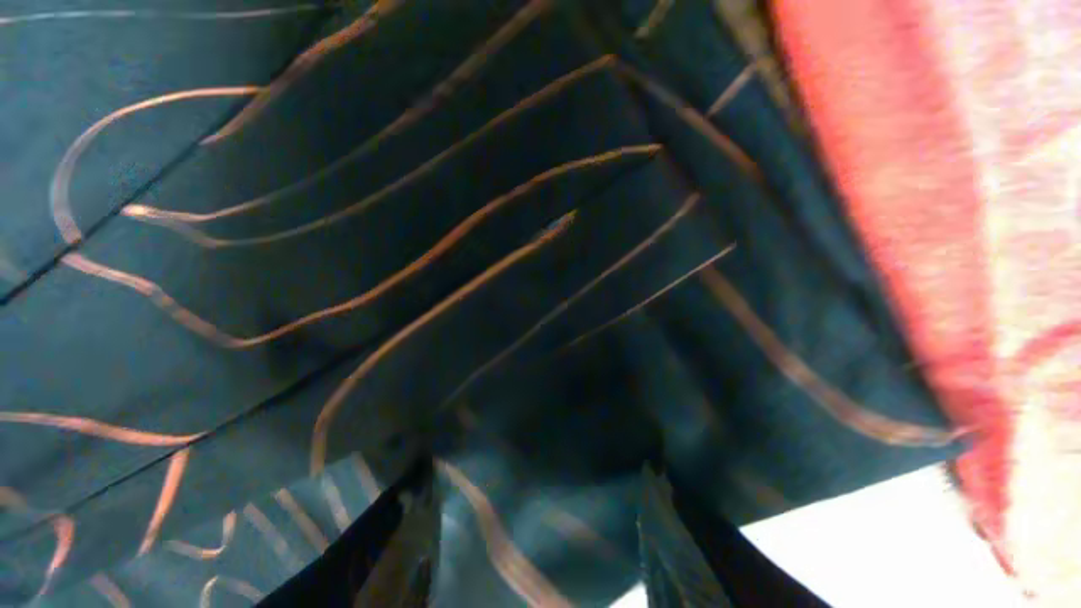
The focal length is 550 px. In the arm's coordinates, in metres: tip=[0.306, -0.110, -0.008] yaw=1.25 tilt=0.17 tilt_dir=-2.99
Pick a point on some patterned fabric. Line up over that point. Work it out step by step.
Patterned fabric: pixel (423, 220)
Going straight down, the gripper lands at: (534, 502)
Error right in the picture ≈ -0.017 m
Error up in the picture ≈ 0.048 m
Picture right, in the arm's axes = (cos(yaw), sin(yaw)) = (cos(1.25), sin(1.25)) = (0.315, 0.949)
Picture up, in the arm's axes = (-sin(yaw), cos(yaw)) = (-0.949, 0.315)
Move = error right × picture right + error up × picture up = -0.017 × (0.315, 0.949) + 0.048 × (-0.949, 0.315) = (-0.051, -0.001) m
Goal = tip + move = (0.306, -0.110) + (-0.051, -0.001) = (0.255, -0.111) m
Length of the move = √((-0.051)² + (-0.001)²) = 0.051 m
Lined up before moving (within 0.02 m)? 0.051 ≥ 0.02, so no
